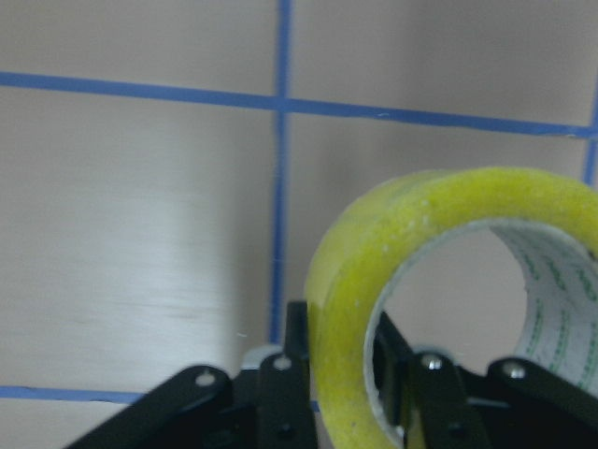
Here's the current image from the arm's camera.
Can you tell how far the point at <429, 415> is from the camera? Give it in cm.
8.7 centimetres
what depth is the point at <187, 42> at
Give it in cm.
28.8 centimetres
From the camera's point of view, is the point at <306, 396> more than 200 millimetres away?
No
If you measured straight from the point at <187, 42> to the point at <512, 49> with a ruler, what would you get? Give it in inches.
8.7 inches
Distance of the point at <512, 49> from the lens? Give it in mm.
303 millimetres
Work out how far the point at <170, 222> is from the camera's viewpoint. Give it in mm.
305 millimetres
